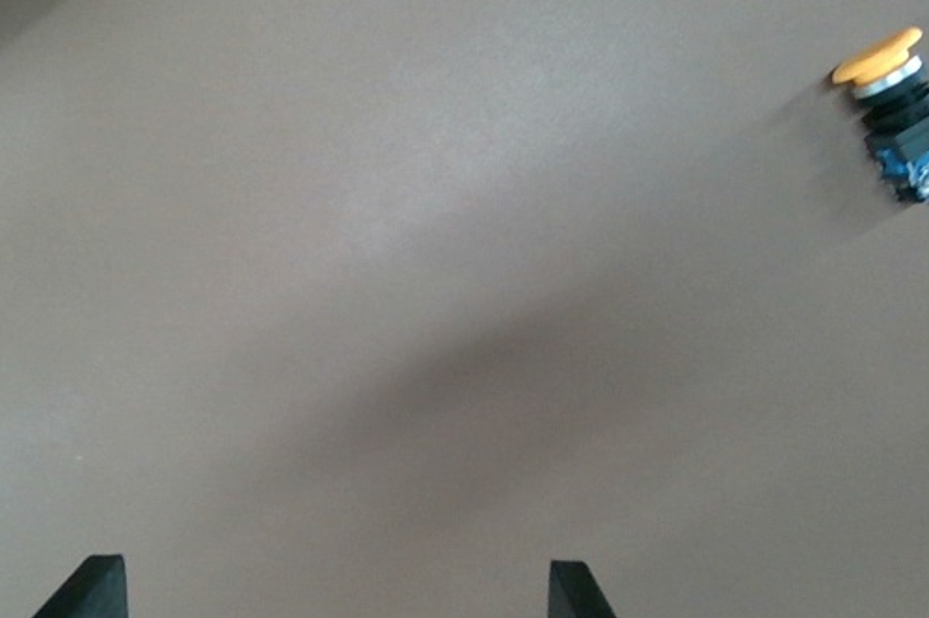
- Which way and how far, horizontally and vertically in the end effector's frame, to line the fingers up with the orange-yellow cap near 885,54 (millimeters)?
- 246 millimeters right, then 163 millimeters up.
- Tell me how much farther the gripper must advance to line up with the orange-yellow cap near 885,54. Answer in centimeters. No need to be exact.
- 19 centimeters.
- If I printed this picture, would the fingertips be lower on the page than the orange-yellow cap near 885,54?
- Yes.
